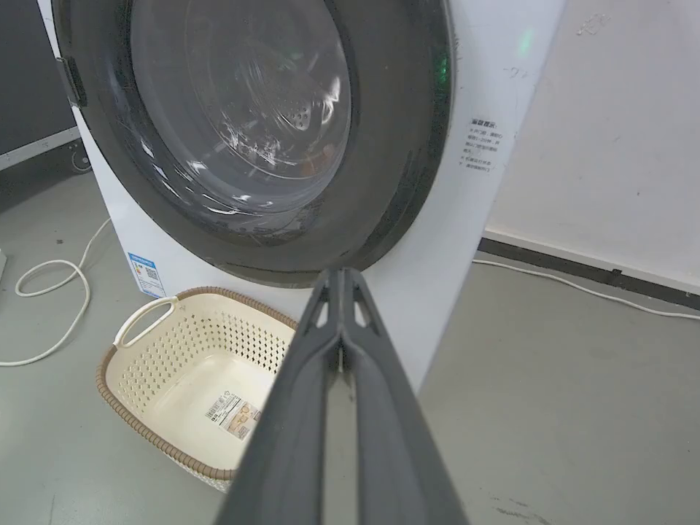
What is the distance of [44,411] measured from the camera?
1.852 feet

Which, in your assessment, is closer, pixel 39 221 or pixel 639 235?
pixel 639 235

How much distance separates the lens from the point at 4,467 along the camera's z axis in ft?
1.617

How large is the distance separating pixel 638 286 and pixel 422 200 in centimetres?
86.5

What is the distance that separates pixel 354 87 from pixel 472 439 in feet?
1.891

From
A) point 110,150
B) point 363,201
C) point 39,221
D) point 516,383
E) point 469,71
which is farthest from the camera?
point 39,221

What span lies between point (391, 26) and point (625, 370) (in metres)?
0.813

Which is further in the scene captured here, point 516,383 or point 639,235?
point 639,235

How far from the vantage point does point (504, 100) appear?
0.309 metres

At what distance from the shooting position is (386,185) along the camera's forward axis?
1.157ft

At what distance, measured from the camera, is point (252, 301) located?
60.4cm

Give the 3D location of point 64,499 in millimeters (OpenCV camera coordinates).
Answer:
(-408, 341, 472)

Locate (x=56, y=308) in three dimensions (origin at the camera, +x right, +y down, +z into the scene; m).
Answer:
(-0.645, 0.102, 0.739)

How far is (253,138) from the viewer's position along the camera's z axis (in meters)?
0.466

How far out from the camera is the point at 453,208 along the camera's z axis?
385 millimetres

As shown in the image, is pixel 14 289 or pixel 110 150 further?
pixel 14 289

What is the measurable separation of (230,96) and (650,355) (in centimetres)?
95.4

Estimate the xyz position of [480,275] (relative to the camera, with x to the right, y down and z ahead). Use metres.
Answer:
(0.336, 0.033, 0.942)

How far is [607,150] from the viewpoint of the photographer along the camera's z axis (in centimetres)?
76.6

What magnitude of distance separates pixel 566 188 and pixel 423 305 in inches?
23.11

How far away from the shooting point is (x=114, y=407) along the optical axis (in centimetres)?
43.3

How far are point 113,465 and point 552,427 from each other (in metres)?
0.725

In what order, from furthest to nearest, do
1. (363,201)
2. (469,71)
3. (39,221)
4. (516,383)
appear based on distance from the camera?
(39,221), (516,383), (363,201), (469,71)
